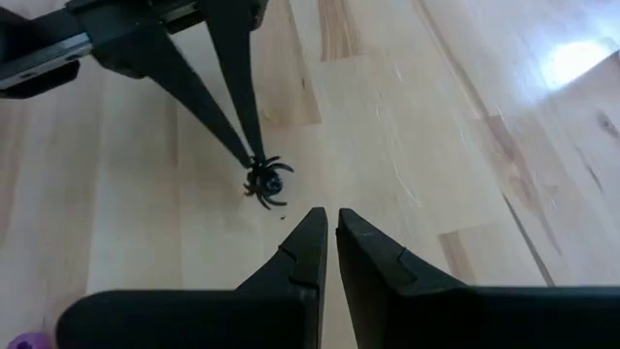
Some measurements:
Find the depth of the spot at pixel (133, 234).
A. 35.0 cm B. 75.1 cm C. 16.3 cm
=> C
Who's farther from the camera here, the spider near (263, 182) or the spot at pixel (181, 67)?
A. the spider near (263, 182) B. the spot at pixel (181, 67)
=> A
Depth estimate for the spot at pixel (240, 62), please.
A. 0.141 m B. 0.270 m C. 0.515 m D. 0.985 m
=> A
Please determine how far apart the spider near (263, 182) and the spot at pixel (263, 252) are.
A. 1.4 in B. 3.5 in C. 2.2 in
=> A
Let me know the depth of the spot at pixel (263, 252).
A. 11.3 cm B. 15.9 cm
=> B
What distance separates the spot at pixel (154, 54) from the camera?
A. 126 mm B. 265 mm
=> A
